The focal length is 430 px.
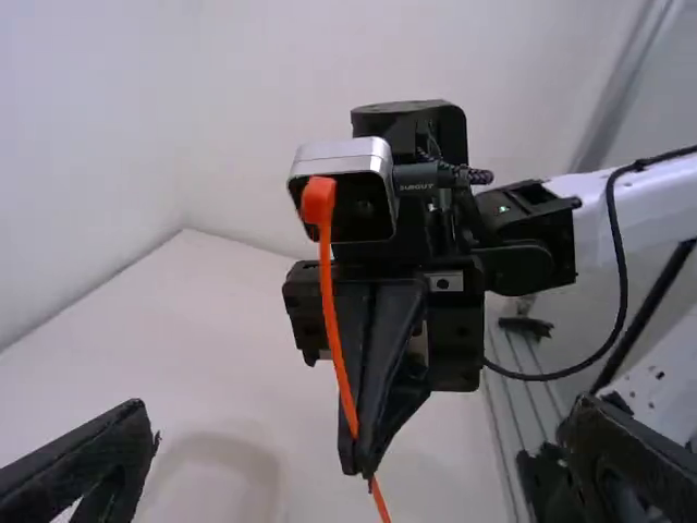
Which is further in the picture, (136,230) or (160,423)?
(136,230)

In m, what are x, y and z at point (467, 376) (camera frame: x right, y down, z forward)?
(0.057, 0.058, 0.222)

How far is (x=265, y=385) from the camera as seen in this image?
0.600 meters

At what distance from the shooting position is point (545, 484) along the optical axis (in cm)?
50.6

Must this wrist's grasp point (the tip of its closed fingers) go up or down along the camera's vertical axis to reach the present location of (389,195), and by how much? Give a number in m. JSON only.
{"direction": "up", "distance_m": 0.064}

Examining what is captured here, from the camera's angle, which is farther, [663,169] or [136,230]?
[136,230]

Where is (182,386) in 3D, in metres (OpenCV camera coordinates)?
(-0.233, 0.160, 0.561)

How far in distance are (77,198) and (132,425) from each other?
0.668 meters

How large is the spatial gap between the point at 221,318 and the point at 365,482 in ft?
1.176

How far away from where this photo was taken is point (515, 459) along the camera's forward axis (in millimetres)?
557

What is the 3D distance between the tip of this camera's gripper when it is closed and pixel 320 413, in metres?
0.514

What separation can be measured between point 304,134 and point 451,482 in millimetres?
679

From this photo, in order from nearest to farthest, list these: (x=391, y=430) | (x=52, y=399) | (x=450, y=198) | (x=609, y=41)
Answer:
(x=391, y=430) < (x=450, y=198) < (x=52, y=399) < (x=609, y=41)

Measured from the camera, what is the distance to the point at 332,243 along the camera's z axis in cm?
20.9

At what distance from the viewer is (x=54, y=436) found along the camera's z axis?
0.454 m

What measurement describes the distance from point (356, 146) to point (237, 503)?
40.9 cm

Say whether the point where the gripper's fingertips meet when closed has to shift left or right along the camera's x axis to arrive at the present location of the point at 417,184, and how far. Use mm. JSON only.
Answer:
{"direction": "right", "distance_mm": 25}

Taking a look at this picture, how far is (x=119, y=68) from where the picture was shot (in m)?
0.643

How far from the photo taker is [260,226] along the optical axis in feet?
3.178

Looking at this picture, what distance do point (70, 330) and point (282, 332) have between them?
12.08 inches

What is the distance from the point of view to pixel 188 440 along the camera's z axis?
45.3cm

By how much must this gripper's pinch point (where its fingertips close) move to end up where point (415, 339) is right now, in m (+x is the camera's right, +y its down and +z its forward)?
(0.027, 0.001, 0.111)

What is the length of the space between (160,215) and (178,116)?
202 mm

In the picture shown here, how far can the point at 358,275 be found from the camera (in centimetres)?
21.1

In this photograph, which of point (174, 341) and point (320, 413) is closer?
point (320, 413)

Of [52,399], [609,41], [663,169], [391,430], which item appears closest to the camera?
[391,430]

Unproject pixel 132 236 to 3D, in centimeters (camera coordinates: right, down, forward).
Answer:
(-42.1, -5.3, 78.8)
